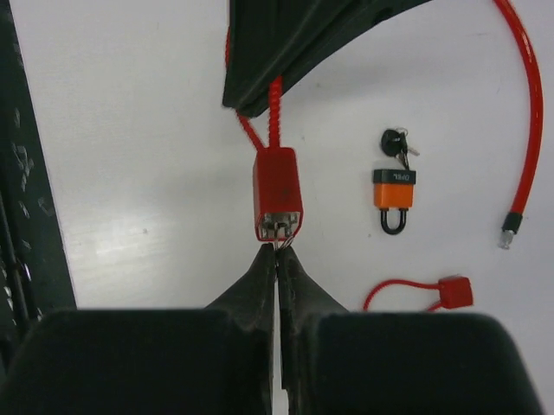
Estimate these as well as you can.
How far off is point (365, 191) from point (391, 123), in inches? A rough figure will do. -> 3 inches
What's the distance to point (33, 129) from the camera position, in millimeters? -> 295 millimeters
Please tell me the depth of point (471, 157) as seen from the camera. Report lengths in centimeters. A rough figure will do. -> 42 centimeters
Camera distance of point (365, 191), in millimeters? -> 375 millimeters
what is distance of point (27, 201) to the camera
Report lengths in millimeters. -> 296 millimeters
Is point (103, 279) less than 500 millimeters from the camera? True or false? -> True
